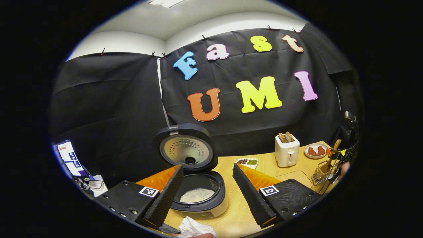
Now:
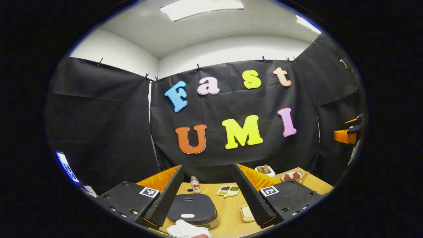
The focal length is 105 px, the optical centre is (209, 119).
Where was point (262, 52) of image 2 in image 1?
[267, 23]
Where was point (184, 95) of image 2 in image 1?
[193, 63]
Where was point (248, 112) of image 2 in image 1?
[262, 74]
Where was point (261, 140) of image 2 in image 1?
[280, 104]
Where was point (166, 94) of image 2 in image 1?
[174, 65]
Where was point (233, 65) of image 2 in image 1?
[239, 33]
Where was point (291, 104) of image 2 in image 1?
[307, 68]
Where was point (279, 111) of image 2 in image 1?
[295, 74]
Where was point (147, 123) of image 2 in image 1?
[158, 95]
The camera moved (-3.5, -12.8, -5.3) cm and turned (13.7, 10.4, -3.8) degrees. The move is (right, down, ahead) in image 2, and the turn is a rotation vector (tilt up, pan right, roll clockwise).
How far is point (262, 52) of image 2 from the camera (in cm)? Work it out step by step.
In image 1: (267, 23)
Lens distortion: too large to triangulate
Estimated depth ≈ 100.4 cm
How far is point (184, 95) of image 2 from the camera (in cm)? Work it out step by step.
In image 1: (193, 63)
Lens distortion: too large to triangulate
Estimated depth ≈ 100.6 cm
